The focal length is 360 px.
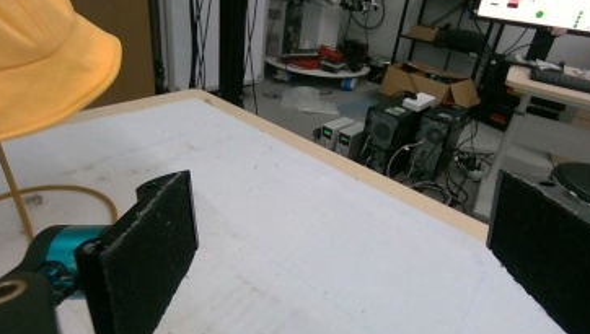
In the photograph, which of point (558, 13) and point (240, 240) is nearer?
point (240, 240)

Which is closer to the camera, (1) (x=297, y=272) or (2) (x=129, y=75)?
(1) (x=297, y=272)

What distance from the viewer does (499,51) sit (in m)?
2.79

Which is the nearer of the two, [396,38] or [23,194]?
[23,194]

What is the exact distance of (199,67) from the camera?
1.36m

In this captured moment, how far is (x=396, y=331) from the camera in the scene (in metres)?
0.31

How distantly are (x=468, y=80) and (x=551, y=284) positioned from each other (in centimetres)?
288.0

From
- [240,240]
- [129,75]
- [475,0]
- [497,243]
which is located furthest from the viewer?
[129,75]

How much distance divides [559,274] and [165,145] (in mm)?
540

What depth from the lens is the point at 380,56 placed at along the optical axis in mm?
3434

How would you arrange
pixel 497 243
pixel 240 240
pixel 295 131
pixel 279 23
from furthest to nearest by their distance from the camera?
pixel 279 23
pixel 295 131
pixel 240 240
pixel 497 243

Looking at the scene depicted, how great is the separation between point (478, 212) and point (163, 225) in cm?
167.0

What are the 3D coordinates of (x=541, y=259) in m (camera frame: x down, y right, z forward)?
(0.020, 0.053, 0.074)

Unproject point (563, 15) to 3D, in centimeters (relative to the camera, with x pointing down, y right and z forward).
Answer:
(-58.3, 103.1, 132.6)

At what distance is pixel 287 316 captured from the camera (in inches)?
12.17

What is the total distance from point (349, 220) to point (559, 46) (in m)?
2.93

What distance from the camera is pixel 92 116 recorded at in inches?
23.93

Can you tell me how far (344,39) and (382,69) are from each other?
1.923ft

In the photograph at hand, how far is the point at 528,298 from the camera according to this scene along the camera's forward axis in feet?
1.16

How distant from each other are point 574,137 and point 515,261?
1955 mm

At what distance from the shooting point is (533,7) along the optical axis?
1.37m

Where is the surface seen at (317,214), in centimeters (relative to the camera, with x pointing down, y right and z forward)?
(5.9, 2.7, 43.9)

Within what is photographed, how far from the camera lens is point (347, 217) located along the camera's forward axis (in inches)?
17.29
